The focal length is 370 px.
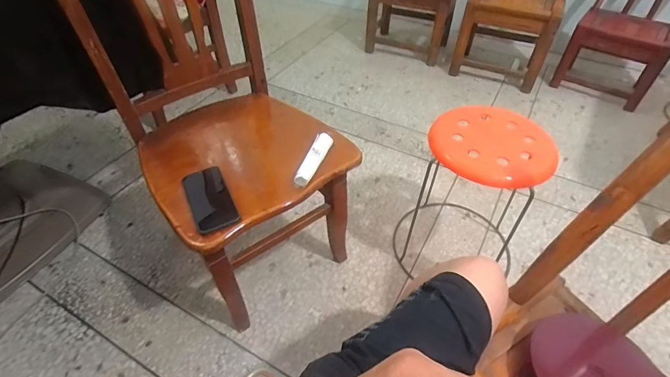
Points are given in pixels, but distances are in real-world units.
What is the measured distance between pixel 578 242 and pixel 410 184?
802 millimetres

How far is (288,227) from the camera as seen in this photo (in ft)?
2.896

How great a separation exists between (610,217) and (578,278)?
69.1 centimetres

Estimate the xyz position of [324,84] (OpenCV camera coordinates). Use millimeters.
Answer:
(-48, -500, 1770)

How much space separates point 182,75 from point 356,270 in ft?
2.313

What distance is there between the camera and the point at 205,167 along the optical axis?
0.798m

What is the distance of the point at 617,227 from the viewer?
123.9 cm

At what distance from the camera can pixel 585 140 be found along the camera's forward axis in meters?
1.542

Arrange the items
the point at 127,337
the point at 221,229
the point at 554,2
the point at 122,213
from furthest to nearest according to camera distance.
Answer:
the point at 554,2
the point at 122,213
the point at 127,337
the point at 221,229

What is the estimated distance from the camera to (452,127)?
856mm

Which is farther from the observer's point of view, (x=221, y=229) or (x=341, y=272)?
(x=341, y=272)

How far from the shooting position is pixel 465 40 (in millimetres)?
1702

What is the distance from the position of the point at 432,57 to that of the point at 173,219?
5.213 ft

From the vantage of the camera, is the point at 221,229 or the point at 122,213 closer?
the point at 221,229

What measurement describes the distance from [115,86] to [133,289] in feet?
2.104

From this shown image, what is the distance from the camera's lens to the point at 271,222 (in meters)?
1.198

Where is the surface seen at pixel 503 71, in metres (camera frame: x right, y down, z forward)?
(0.849, -0.588, 1.862)

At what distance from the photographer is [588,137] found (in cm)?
155.9

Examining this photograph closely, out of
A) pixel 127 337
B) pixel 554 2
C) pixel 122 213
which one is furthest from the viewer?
pixel 554 2

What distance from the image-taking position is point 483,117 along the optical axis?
2.876 ft

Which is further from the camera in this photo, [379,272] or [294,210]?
[294,210]

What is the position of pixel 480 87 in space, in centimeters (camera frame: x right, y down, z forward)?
(70.3, -48.8, 178.1)

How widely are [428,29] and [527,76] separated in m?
0.717
